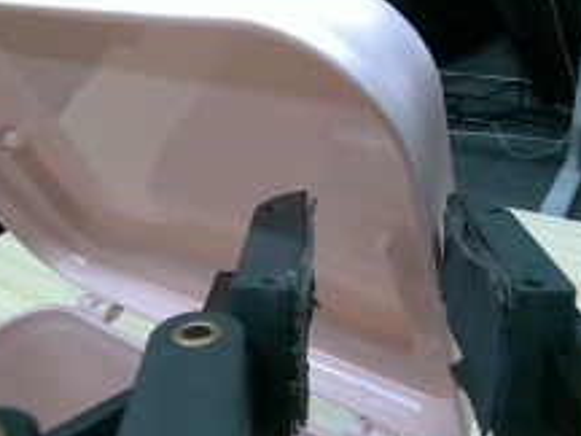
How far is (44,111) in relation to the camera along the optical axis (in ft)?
0.689

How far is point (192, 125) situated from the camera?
17.3cm

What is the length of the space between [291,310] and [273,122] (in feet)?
0.274

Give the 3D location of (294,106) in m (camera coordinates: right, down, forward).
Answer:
(0.001, -0.025, 0.133)

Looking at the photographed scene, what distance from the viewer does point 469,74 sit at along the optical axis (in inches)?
85.35

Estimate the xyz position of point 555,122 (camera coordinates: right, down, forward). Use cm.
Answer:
(92.4, -33.3, 196.9)

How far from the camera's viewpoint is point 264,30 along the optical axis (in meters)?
0.083

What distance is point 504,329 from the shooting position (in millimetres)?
73

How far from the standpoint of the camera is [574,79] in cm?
180.1

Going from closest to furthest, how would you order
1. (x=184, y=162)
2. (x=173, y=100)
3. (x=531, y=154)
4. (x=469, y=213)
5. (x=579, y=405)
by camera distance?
(x=579, y=405) < (x=469, y=213) < (x=173, y=100) < (x=184, y=162) < (x=531, y=154)

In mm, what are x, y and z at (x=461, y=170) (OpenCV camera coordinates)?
(535, -147, 1792)

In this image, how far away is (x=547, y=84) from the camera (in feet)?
6.365

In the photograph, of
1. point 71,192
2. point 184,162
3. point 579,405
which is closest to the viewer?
point 579,405

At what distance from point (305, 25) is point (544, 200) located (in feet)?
5.521

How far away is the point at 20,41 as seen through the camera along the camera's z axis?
0.181 m

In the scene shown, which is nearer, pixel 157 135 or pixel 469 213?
pixel 469 213

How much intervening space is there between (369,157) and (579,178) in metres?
1.697

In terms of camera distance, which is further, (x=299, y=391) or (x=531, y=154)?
(x=531, y=154)

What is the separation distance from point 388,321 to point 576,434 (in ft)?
0.411

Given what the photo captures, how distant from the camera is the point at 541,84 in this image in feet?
6.402

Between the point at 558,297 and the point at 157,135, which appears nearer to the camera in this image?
the point at 558,297

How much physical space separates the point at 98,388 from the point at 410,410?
0.169m

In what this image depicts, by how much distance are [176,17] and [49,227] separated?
0.204 meters
